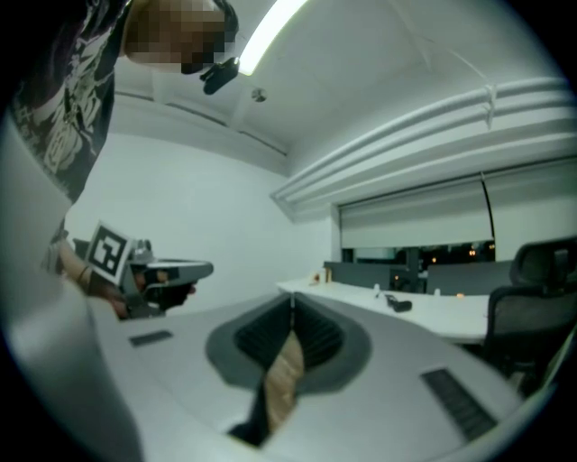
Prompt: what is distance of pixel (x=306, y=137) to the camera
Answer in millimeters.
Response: 2284mm

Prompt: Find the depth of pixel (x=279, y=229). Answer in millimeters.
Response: 2235mm

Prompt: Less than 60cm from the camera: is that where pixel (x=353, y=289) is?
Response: no

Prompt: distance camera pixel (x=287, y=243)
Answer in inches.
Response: 90.1in

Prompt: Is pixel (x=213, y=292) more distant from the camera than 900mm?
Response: yes

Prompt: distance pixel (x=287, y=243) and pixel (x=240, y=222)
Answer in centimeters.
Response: 85.7cm

